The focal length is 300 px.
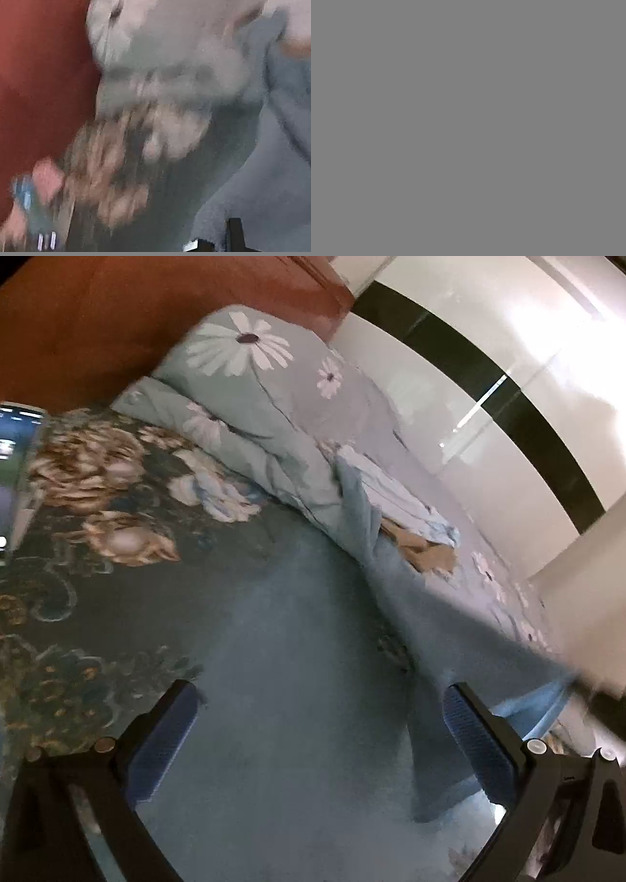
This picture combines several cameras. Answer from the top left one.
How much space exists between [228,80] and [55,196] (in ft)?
1.71

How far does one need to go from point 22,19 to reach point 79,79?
0.26 m

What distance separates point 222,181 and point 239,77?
0.19 metres

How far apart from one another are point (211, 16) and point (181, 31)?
0.326 ft

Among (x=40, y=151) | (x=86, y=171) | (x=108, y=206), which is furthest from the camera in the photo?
(x=40, y=151)

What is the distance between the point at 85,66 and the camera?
0.88m

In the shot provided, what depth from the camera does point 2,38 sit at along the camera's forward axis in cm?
72.5

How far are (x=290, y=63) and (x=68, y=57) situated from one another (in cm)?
63.2

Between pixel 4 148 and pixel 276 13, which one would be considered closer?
pixel 276 13

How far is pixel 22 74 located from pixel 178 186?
0.55 meters

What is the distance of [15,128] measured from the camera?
778 millimetres

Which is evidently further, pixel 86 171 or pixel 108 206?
pixel 86 171

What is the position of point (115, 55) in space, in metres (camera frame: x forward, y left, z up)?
(0.748, 0.105, 0.182)

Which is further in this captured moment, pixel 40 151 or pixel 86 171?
pixel 40 151

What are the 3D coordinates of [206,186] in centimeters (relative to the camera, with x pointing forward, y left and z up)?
(49.0, -8.5, -10.3)

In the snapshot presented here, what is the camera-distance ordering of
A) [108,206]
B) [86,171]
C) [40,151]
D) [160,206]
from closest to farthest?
1. [160,206]
2. [108,206]
3. [86,171]
4. [40,151]

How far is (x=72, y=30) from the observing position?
2.748 feet

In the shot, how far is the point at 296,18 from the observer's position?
53.4 cm

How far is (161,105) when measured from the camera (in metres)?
0.73

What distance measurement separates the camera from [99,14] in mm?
730

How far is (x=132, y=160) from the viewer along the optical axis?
65.5 cm

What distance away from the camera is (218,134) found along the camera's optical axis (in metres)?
0.55

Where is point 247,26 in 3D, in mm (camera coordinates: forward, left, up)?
(576, -185, 212)
